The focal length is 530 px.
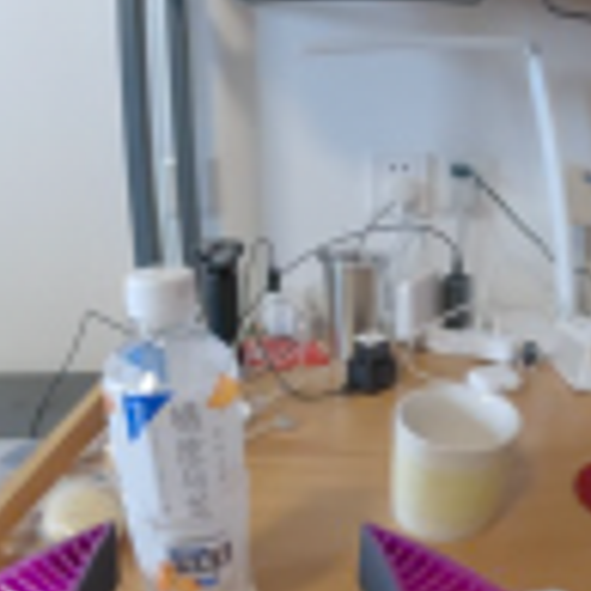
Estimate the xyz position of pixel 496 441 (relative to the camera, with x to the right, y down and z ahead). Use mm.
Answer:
(155, 108, 374)

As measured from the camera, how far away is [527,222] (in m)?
0.71

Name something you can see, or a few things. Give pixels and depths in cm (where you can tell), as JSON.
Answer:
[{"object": "white cup", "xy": [460, 460], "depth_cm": 32.7}, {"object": "clear plastic water bottle", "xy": [179, 453]}]

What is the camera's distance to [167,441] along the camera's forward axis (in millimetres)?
222

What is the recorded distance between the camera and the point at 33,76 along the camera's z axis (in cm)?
74.0

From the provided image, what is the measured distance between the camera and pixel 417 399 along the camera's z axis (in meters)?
0.39

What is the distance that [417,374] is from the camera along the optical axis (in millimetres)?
619

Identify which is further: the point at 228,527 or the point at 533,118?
the point at 533,118

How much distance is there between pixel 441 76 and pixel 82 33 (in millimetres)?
543

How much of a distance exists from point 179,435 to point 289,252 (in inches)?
21.87

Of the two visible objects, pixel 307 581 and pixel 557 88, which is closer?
pixel 307 581

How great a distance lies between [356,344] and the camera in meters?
0.59

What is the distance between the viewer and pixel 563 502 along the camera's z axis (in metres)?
0.38

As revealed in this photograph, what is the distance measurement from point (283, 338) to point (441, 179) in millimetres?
310

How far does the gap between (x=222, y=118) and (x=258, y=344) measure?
319mm

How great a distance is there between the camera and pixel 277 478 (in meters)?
0.44

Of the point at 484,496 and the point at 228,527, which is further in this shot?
the point at 484,496

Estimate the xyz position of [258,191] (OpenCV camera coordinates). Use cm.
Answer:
(-5.0, -14.7, 74.3)
